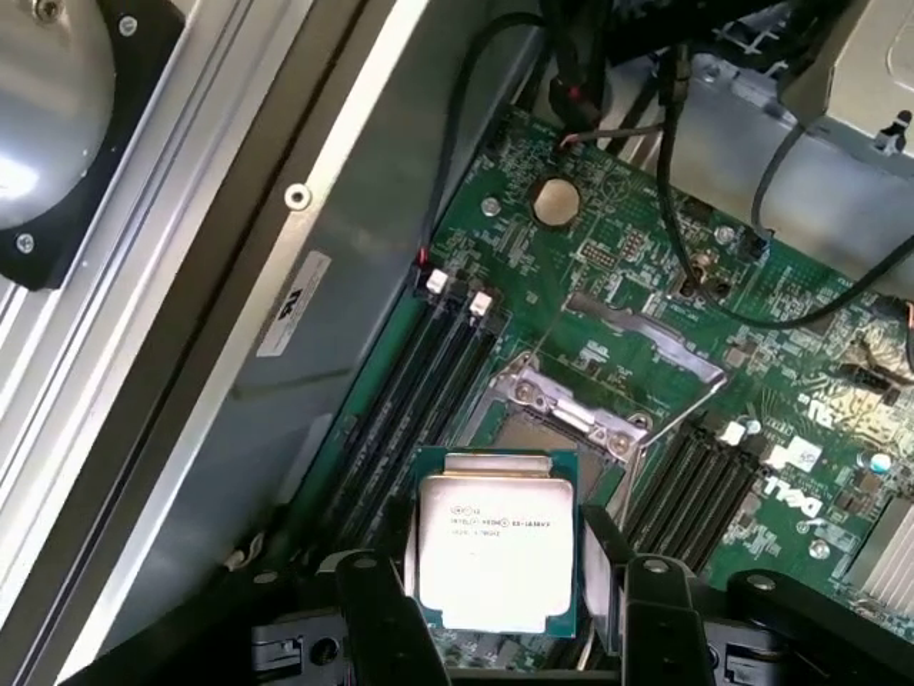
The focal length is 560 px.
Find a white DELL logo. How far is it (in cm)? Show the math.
Position in the image: (791, 496)
Endpoints: (766, 483), (819, 511)
Span in pixels = √((819 − 766)² + (511 − 483)²) = 60 px
Real span ≈ 2.5 cm
Depth = focal length × real span ÷ span in pixels = 560 × 2.5 ÷ 60 = 23.3 cm
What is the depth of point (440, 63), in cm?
15.6
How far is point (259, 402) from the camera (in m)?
0.16
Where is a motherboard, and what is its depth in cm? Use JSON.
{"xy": [547, 222], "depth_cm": 24.3}
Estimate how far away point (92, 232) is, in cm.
29.1
